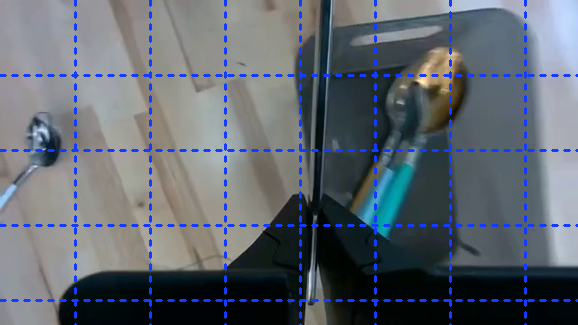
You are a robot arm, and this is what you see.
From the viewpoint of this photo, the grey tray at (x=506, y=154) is 25.4 centimeters away.
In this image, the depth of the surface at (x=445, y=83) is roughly 22.5 centimeters.
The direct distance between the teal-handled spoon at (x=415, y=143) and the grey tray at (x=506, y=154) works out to 8.9 centimeters.
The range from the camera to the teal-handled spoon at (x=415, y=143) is 23.6 centimeters.
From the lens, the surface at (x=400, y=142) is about 23.6 centimeters away.
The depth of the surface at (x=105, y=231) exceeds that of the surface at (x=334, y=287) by 17.7 centimeters.
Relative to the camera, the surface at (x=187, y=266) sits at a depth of 25.6 centimeters.
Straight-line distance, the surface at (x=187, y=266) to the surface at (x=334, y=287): 21.4 centimeters.
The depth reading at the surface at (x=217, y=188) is 25.3 centimeters.
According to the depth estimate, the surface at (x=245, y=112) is 25.0 centimeters from the camera.
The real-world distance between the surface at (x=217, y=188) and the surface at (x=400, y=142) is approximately 15.7 centimeters.
